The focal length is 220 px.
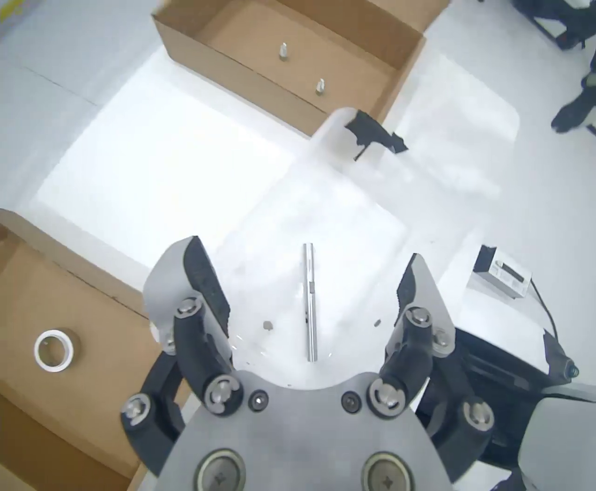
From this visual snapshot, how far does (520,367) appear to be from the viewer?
0.621 metres

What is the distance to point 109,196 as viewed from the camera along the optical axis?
285mm

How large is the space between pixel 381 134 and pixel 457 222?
217 mm

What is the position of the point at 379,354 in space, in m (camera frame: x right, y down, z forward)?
(0.125, 0.155, 0.313)

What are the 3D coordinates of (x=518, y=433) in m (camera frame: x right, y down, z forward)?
(0.698, 0.578, 0.592)

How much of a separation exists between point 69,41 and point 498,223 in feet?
7.617

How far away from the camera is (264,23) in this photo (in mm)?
342

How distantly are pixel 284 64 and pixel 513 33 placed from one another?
2296 millimetres

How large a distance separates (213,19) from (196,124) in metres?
0.185

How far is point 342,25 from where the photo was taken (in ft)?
1.144

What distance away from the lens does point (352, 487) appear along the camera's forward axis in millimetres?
43

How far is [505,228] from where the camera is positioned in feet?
3.752

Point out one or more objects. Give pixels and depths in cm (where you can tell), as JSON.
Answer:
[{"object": "rod", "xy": [309, 302], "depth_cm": 30.1}, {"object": "black scrap", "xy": [373, 134], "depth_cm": 25.1}, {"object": "white ring", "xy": [53, 352]}]

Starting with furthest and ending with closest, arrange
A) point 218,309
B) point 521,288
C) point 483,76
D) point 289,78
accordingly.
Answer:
point 483,76 → point 521,288 → point 289,78 → point 218,309

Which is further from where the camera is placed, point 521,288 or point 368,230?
point 521,288

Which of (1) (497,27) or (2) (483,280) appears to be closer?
(2) (483,280)

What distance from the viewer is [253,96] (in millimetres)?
318

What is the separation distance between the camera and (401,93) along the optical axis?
374 millimetres
